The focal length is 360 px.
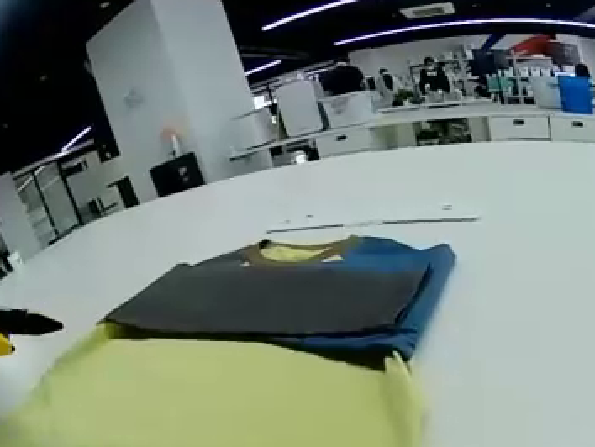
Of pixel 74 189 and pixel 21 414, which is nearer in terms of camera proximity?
pixel 21 414

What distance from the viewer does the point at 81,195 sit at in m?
5.068

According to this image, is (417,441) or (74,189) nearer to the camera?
(417,441)

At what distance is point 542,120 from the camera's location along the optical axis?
67.80 inches

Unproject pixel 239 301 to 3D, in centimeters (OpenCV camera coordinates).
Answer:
(-5.2, 7.0, 31.1)

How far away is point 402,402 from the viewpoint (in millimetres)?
161

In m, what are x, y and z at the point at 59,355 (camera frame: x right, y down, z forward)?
(-0.278, 0.139, 0.324)

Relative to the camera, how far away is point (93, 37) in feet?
8.826

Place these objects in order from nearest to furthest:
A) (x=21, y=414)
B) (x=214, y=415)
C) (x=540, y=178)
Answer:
(x=214, y=415) < (x=21, y=414) < (x=540, y=178)

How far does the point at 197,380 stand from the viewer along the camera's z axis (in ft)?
0.735

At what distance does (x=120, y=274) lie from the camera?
54.9 cm

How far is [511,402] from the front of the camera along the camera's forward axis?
144mm

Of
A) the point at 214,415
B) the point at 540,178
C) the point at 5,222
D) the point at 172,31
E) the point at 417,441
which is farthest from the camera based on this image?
the point at 5,222

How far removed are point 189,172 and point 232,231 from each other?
2290mm

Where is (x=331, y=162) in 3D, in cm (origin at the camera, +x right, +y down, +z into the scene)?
(9.8, -17.7, 100.2)

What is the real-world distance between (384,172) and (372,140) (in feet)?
5.447

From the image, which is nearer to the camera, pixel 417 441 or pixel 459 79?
pixel 417 441

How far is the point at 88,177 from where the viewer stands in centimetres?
501.0

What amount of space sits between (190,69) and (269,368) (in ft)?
9.777

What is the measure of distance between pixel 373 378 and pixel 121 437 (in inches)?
6.67

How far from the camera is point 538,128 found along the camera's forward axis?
1746 mm

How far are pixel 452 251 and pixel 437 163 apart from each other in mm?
463

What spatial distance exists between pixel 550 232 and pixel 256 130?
247.1 centimetres
